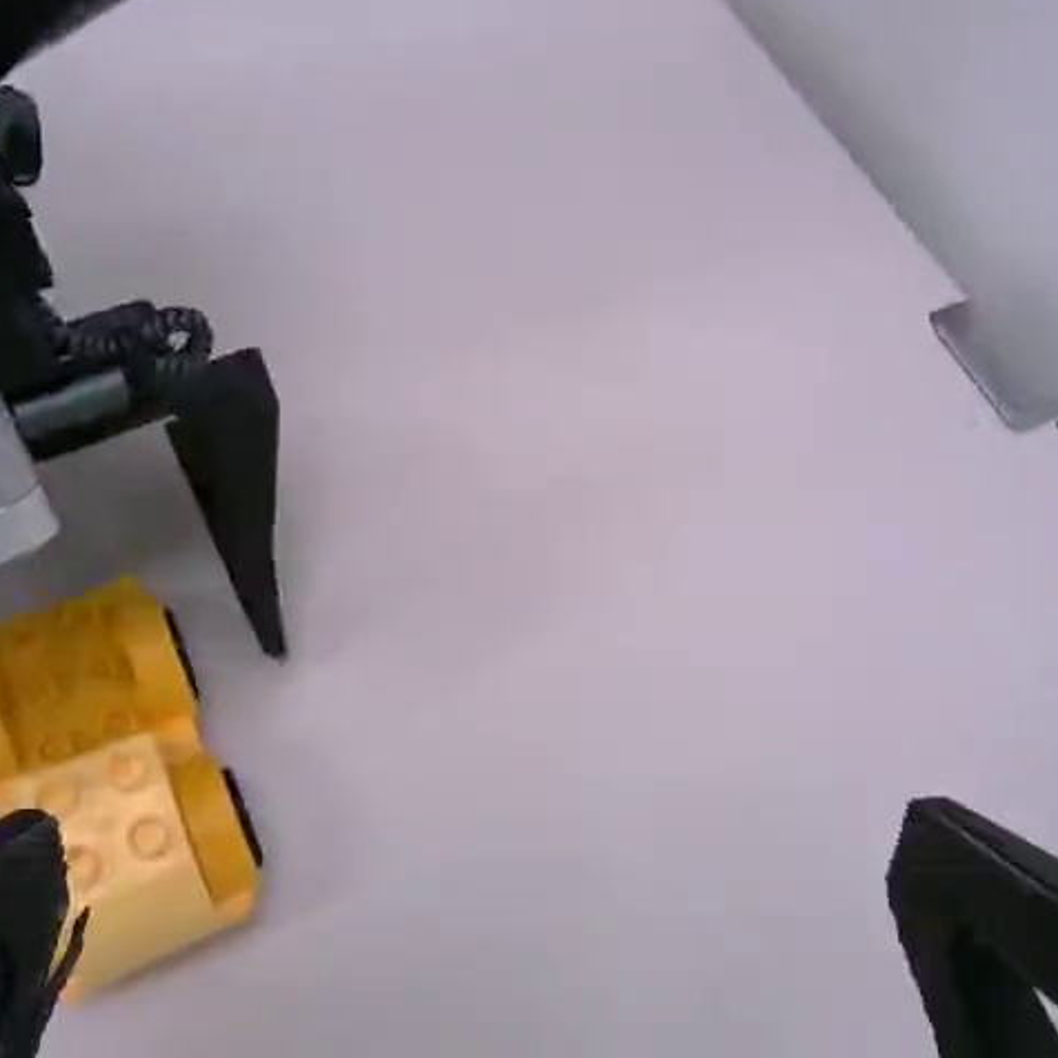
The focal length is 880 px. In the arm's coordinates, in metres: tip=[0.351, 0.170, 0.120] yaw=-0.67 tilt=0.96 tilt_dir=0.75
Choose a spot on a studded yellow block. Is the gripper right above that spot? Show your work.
Studded yellow block: pixel (67, 707)
Spot straight below the gripper: (365, 939)
Offset right in the picture: about -0.081 m
Offset up in the picture: about 0.052 m
Picture right, in the arm's axes = (cos(yaw), sin(yaw)) = (cos(-0.67), sin(-0.67)) = (0.784, -0.621)
Picture up, in the arm's axes = (-sin(yaw), cos(yaw)) = (0.621, 0.784)
Move = offset right * picture right + offset up * picture up = -0.081 * (0.784, -0.621) + 0.052 * (0.621, 0.784) = (-0.031, 0.091) m
Target = tip + move = (0.351, 0.170) + (-0.031, 0.091) = (0.320, 0.261) m
Distance to move = sqrt((-0.031)^2 + 0.091^2) = 0.096 m
Lined up (within 0.02 m)? 0.096 >= 0.02, so no
